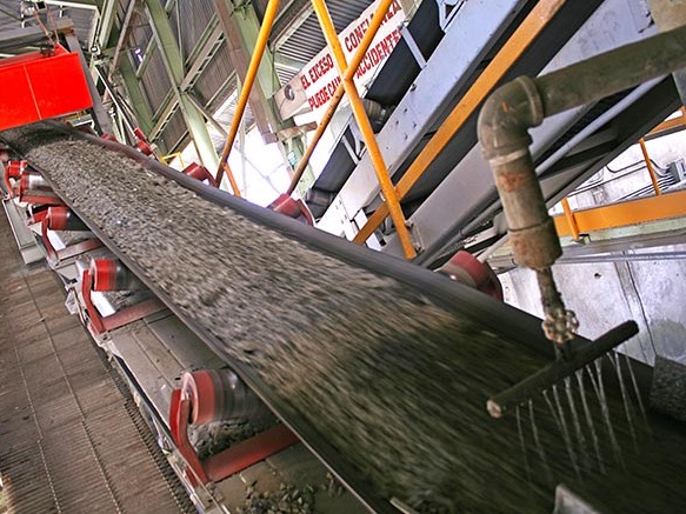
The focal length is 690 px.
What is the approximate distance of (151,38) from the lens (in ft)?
42.9

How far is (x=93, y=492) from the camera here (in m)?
2.40

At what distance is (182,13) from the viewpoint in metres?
11.0

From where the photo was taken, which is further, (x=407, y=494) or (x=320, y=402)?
(x=320, y=402)

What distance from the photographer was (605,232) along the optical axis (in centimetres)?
534

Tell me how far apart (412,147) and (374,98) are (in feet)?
1.33

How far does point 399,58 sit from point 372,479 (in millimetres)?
2127

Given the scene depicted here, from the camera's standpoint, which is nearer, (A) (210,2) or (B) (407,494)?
(B) (407,494)

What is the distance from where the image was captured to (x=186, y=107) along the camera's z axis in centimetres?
1132

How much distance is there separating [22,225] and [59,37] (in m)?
1.81

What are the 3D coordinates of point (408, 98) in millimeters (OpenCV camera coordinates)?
(283, -683, 2968)

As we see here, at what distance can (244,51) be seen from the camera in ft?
28.0

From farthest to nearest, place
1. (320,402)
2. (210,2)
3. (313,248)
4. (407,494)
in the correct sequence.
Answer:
(210,2)
(313,248)
(320,402)
(407,494)

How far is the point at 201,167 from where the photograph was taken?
14.4 ft

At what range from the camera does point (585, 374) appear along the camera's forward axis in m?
1.52

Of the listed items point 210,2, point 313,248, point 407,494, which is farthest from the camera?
point 210,2

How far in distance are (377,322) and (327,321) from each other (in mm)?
152

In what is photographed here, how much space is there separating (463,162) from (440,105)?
0.25 meters

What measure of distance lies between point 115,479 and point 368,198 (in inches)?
74.2

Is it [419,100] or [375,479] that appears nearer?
[375,479]

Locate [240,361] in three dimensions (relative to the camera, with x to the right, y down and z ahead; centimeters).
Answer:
(-28, 28, 184)

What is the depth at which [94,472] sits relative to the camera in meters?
2.52

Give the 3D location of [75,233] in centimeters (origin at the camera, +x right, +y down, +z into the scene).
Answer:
(-158, -14, 403)
